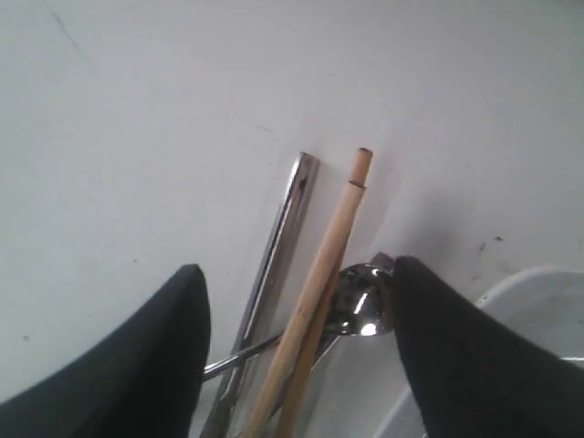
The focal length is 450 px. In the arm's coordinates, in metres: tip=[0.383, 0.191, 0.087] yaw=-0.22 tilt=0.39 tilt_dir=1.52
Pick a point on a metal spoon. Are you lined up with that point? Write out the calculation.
Metal spoon: at (362, 304)
Where the gripper would land: (298, 275)
Error right in the picture ≈ 0.027 m
Error up in the picture ≈ -0.009 m
Picture right, in the arm's axes = (cos(yaw), sin(yaw)) = (cos(-0.22), sin(-0.22)) = (0.976, -0.218)
Picture up, in the arm's axes = (-sin(yaw), cos(yaw)) = (0.218, 0.976)
Move = error right × picture right + error up × picture up = 0.027 × (0.976, -0.218) + (-0.009) × (0.218, 0.976) = (0.024, -0.015) m
Target = tip + move = (0.383, 0.191) + (0.024, -0.015) = (0.407, 0.176) m
Length of the move = √(0.024² + (-0.015)²) = 0.028 m
Lined up (within 0.02 m)? 0.028 ≥ 0.02, so no
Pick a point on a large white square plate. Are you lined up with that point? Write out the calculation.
Large white square plate: at (534, 296)
Where the gripper would land: (298, 275)
Error right in the picture ≈ 0.097 m
Error up in the picture ≈ -0.005 m
Picture right, in the arm's axes = (cos(yaw), sin(yaw)) = (cos(-0.22), sin(-0.22)) = (0.976, -0.218)
Picture up, in the arm's axes = (-sin(yaw), cos(yaw)) = (0.218, 0.976)
Move = error right × picture right + error up × picture up = 0.097 × (0.976, -0.218) + (-0.005) × (0.218, 0.976) = (0.094, -0.026) m
Target = tip + move = (0.383, 0.191) + (0.094, -0.026) = (0.477, 0.165) m
Length of the move = √(0.094² + (-0.026)²) = 0.098 m
Lined up (within 0.02 m)? 0.098 ≥ 0.02, so no
